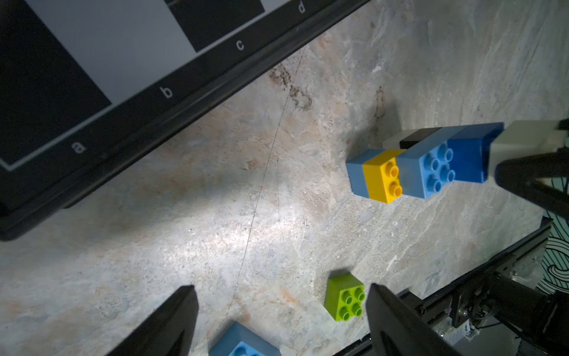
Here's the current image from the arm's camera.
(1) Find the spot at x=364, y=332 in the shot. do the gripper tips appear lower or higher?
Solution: higher
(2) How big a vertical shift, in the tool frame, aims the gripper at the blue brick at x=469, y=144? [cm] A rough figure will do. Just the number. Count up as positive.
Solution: 5
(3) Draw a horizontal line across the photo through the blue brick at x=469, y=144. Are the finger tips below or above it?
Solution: below
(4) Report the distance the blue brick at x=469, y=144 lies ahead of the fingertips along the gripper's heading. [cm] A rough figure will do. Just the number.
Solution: 8
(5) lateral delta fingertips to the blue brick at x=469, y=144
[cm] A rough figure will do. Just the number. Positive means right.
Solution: 14
